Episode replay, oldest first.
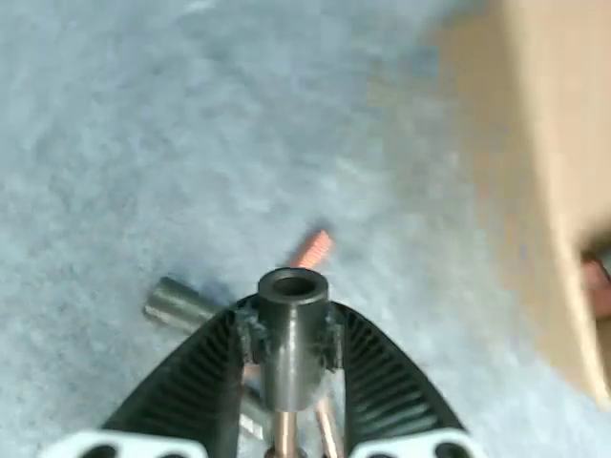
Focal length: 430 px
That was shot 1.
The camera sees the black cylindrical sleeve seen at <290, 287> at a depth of 4.6 in.
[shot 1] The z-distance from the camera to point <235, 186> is 6.8 in.
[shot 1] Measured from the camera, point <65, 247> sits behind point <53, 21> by 0.9 in.
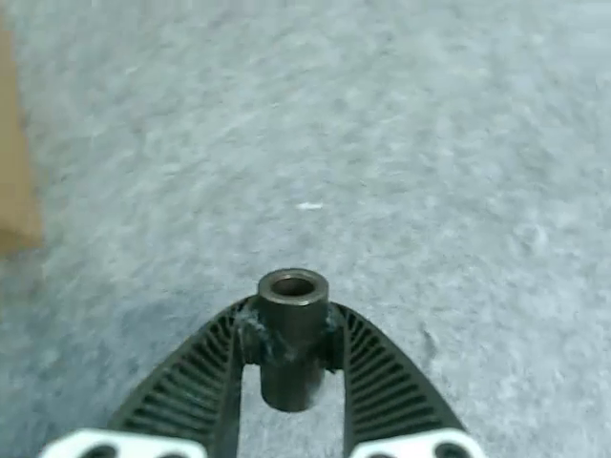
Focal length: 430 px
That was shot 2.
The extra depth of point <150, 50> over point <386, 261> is 1.5 in.
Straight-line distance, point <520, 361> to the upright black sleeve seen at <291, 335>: 5.2 in.
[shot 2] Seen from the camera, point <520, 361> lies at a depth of 7.5 in.
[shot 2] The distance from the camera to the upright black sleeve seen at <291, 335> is 4.2 in.
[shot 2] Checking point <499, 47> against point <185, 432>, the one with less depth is point <185, 432>.
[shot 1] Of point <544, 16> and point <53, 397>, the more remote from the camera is point <53, 397>.
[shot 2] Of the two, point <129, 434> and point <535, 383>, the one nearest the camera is point <129, 434>.
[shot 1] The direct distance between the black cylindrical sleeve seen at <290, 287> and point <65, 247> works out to 4.3 in.
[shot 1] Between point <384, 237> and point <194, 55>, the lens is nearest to point <194, 55>.
